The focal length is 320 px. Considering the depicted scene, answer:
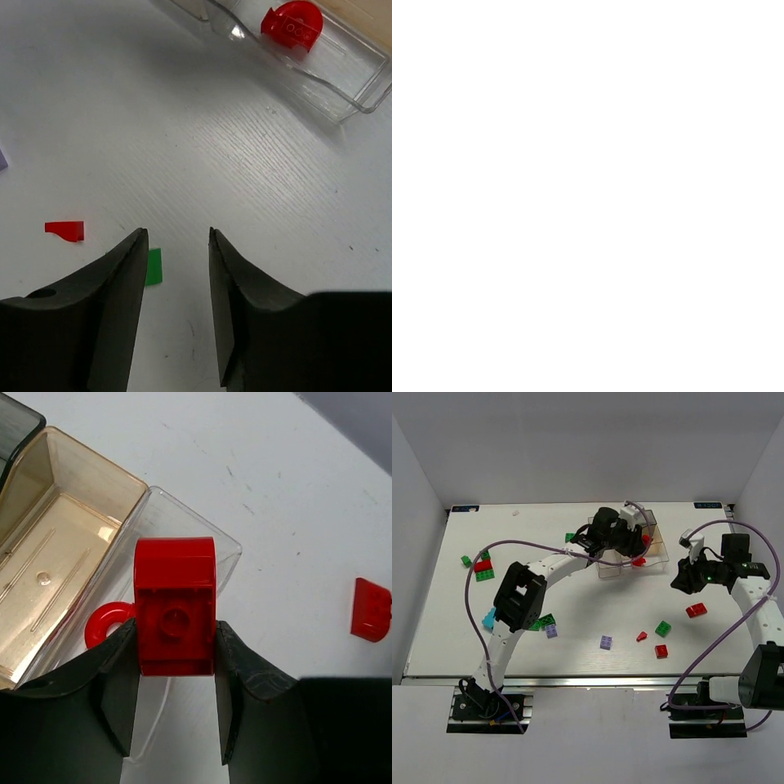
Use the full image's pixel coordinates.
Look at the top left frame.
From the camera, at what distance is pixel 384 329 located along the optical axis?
1.25 inches

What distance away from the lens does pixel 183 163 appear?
30.1 centimetres

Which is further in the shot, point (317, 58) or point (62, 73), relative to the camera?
point (62, 73)

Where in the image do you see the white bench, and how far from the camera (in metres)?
(273,204), 0.291 metres

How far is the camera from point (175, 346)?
29.7 cm

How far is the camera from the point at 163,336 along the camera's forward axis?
0.298 m

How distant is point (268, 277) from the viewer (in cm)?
9.0

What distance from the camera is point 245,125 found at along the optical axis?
0.973ft

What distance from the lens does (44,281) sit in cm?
31.2

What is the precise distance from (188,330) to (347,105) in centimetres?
25.1

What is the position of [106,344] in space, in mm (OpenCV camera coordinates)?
(-23, 37, 79)

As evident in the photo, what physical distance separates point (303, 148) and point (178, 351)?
220 mm

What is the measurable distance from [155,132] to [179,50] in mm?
81

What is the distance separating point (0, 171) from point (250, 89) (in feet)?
0.854

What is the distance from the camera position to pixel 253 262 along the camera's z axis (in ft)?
0.956

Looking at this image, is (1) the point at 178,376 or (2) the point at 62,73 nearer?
(1) the point at 178,376

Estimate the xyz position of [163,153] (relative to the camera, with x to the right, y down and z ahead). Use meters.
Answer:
(-0.031, -0.040, 0.304)
